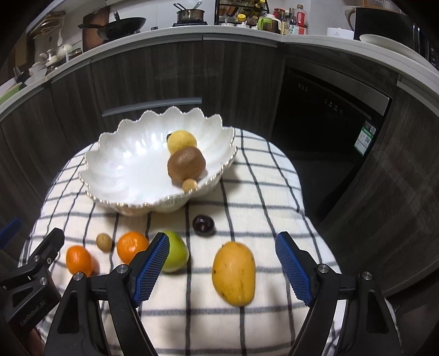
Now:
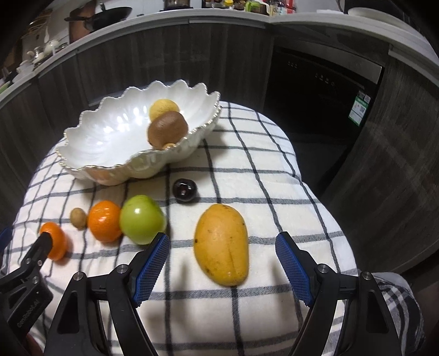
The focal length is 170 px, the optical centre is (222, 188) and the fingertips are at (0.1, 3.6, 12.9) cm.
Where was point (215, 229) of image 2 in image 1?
[230, 263]
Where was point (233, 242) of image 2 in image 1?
[244, 274]
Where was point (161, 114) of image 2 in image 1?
[180, 148]
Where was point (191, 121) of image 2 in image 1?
[208, 153]
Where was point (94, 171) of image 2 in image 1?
[122, 207]
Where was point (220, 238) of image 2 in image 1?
[234, 271]
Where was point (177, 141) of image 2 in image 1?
[196, 178]
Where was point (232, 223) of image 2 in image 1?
[244, 259]
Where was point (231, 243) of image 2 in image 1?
[242, 274]
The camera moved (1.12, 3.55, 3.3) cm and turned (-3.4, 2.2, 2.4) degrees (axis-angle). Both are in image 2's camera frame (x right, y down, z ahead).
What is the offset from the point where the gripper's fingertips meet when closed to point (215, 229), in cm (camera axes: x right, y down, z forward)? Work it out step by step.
Same point in image 1: (230, 263)
Lens distortion: too large to triangulate
Depth by eye ≈ 14.0 cm
Right of the camera = (x − centre x) × depth / focal length = (215 − 222) × 14.0 / 170 = -0.6 cm
Down from the camera = (y − centre y) × depth / focal length = (229 − 188) × 14.0 / 170 = 3.4 cm
Offset = (right, down, depth) − fingertips = (-0.6, 3.4, 14.0) − (0.1, 3.6, 12.9) = (-0.7, -0.2, 1.1) cm
Would closing now pinch that exact spot? maybe
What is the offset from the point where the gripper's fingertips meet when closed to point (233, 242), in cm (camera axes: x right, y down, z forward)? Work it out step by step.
Same point in image 1: (244, 274)
Lens distortion: too large to triangulate
Depth by eye ≈ 13.5 cm
Right of the camera = (x − centre x) × depth / focal length = (233 − 222) × 13.5 / 170 = 0.9 cm
Down from the camera = (y − centre y) × depth / focal length = (242 − 188) × 13.5 / 170 = 4.3 cm
Offset = (right, down, depth) − fingertips = (0.9, 4.3, 13.5) − (0.1, 3.6, 12.9) = (0.8, 0.7, 0.6) cm
Would closing now pinch that exact spot? yes
